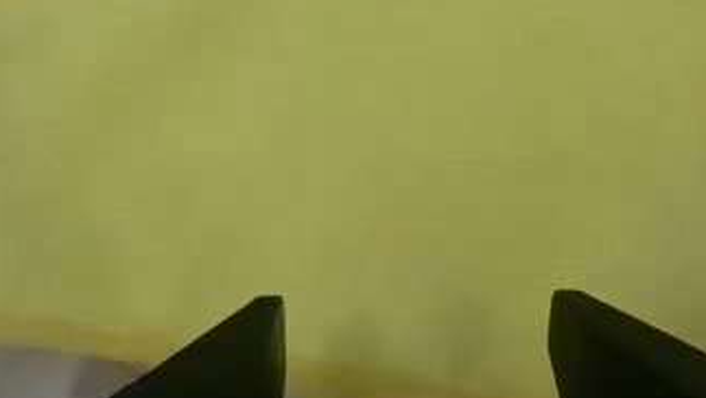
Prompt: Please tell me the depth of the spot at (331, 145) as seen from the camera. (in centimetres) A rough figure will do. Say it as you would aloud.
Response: Fifteen centimetres

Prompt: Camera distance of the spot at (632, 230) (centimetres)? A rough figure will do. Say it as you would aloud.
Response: Thirteen centimetres

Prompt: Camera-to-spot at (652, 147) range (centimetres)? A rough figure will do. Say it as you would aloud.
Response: Thirteen centimetres

